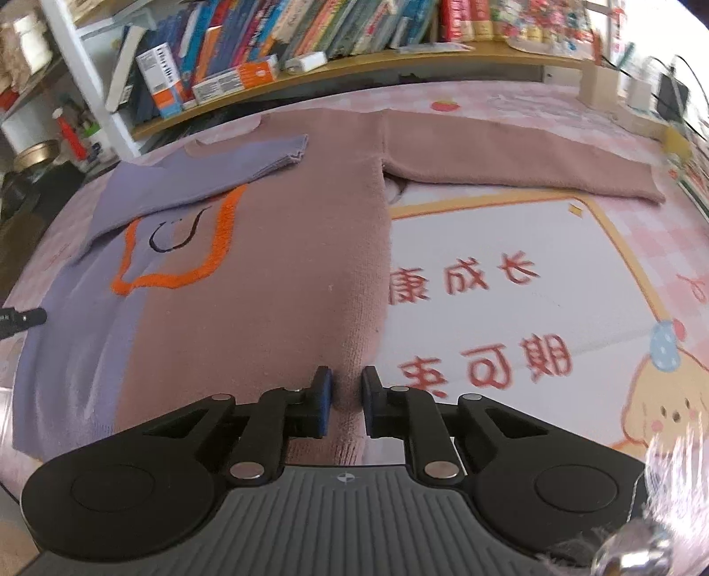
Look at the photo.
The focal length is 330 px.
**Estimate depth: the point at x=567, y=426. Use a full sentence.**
The point at x=567, y=426 sits 12.9 centimeters from the camera.

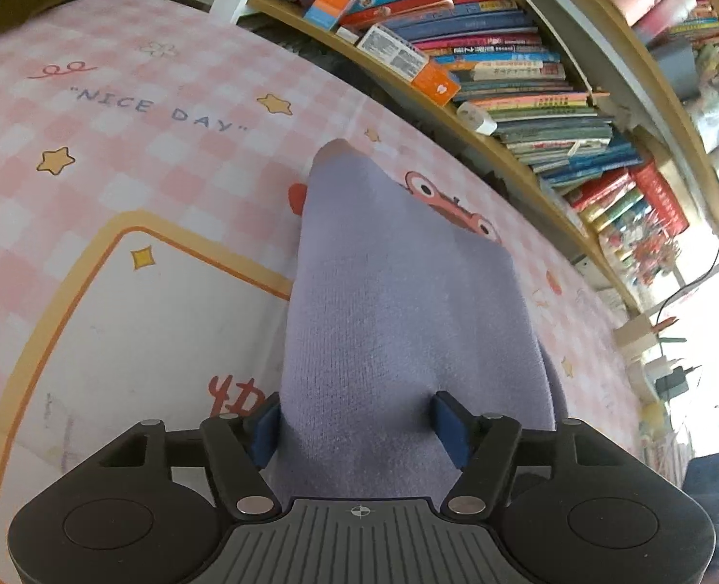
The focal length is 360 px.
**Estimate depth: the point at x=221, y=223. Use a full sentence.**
The point at x=221, y=223 sits 19.8 centimeters from the camera.

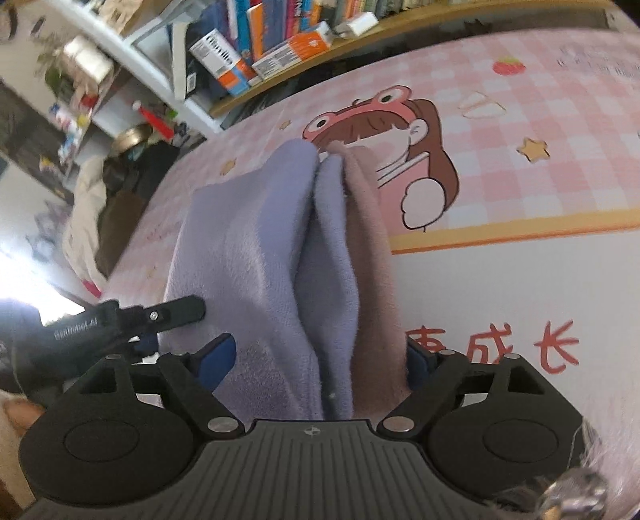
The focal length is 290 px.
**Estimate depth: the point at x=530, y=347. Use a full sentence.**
The point at x=530, y=347 sits 11.3 centimeters from the camera.

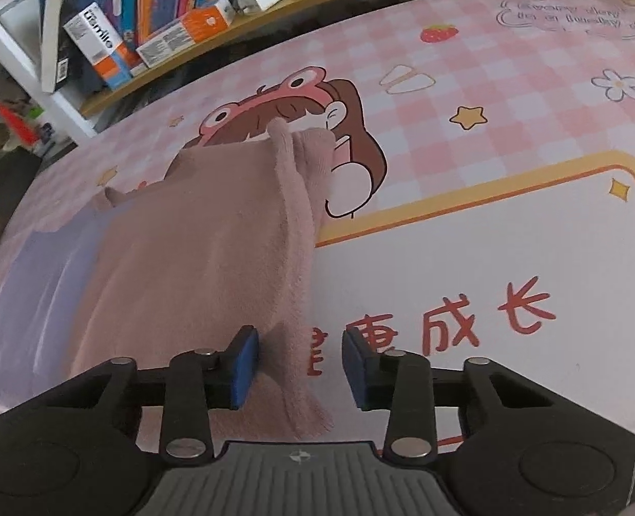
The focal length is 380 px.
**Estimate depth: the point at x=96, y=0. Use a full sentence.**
The point at x=96, y=0 sits 42.3 centimeters from the camera.

